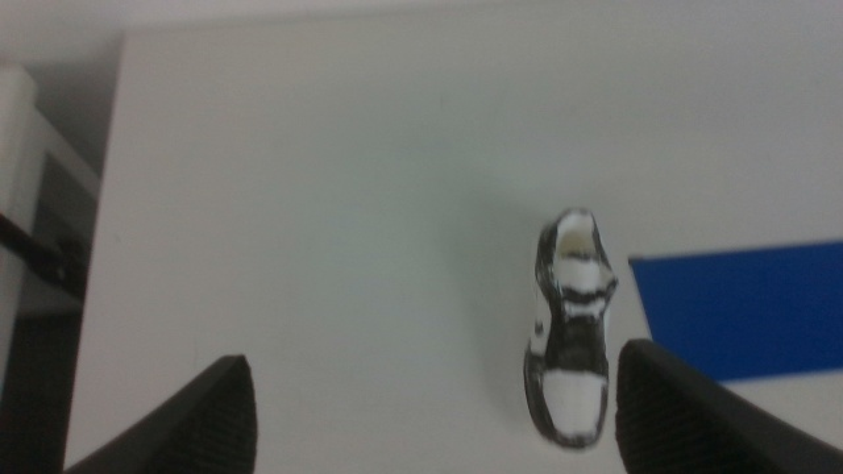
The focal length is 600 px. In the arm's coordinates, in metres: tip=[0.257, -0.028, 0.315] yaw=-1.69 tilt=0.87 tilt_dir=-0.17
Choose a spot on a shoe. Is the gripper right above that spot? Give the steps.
Shoe: pixel (572, 328)
Spot straight below the gripper: below the image
Gap right in the image ≈ 0.097 m
Gap up in the image ≈ 0.095 m
Image right, in the arm's axes = (cos(yaw), sin(yaw)) = (cos(-1.69), sin(-1.69)) = (-0.119, -0.993)
Image up, in the arm's axes = (-sin(yaw), cos(yaw)) = (0.993, -0.119)
Move = gap right * image right + gap up * image up = 0.097 * (-0.119, -0.993) + 0.095 * (0.993, -0.119) = (0.083, -0.108) m
Target = tip + move = (0.257, -0.028) + (0.083, -0.108) = (0.340, -0.136) m
Distance to move = sqrt(0.083^2 + (-0.108)^2) = 0.136 m
Lined up (within 0.02 m)? 0.136 >= 0.02, so no
